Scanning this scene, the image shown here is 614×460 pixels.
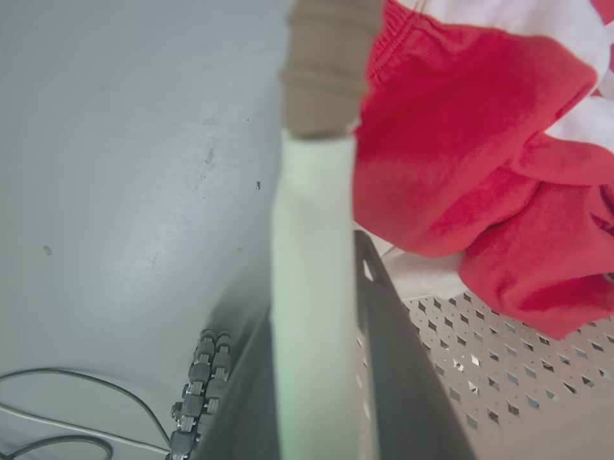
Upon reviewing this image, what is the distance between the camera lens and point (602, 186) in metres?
0.159

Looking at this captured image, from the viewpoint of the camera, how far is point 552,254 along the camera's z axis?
0.167m

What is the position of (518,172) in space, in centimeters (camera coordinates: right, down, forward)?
(11.4, -3.1, 15.5)

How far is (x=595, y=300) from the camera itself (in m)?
0.174

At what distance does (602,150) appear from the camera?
0.484 ft

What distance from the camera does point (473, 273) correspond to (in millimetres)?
191

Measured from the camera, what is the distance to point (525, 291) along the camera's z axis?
0.594ft

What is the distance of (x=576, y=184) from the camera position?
0.155 m

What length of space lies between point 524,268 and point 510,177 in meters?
0.059

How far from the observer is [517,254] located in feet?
0.576

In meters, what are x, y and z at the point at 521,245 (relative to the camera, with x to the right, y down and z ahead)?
(0.128, 0.010, 0.174)

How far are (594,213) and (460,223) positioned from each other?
0.270ft

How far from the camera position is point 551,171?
5.94 inches

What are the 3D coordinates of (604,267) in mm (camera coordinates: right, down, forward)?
(179, 23, 166)
